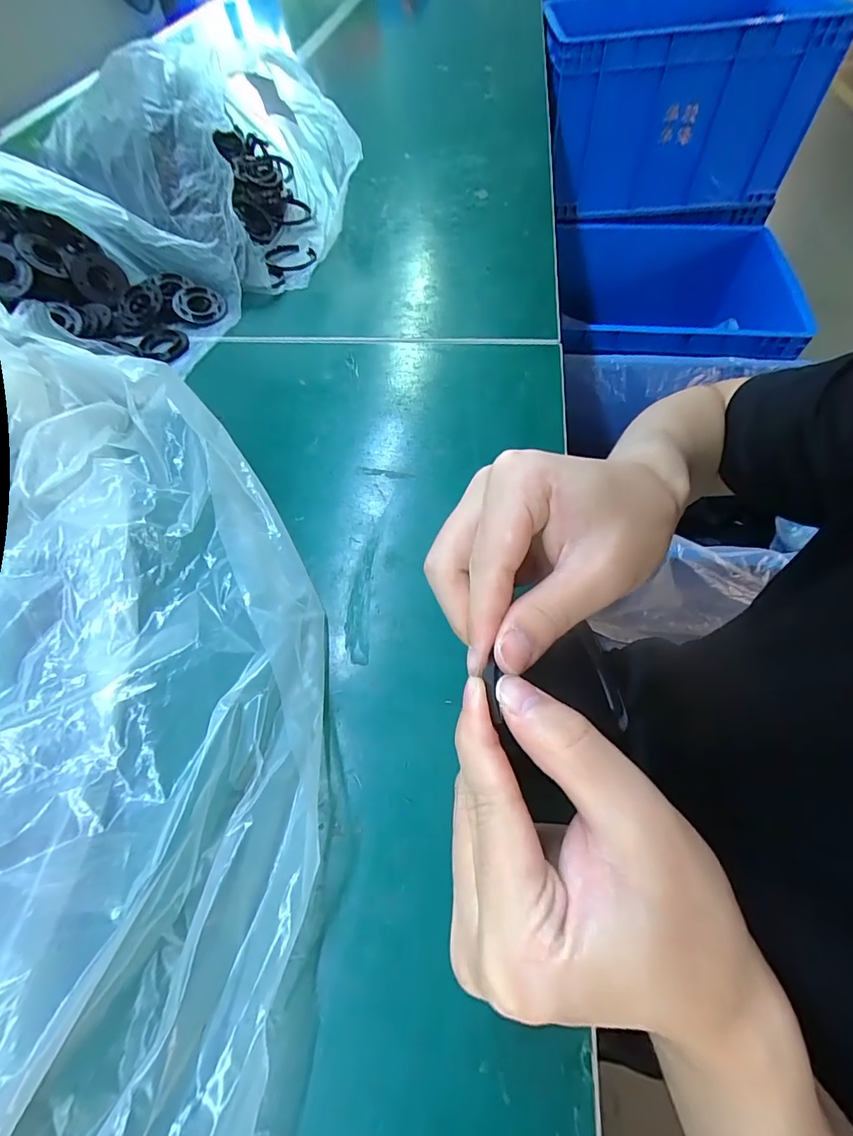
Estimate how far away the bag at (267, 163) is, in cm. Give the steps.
Edge pixels: (99, 73), (341, 223)
True size: about 27.3 cm
Size in pixels = sqrt((341 - 99)^2 + (223 - 73)^2) = 285 px
Focal length: about 450 px
Distance = focal length * true size / size in pixels = 450 * 27.3 / 285 = 43.1 cm
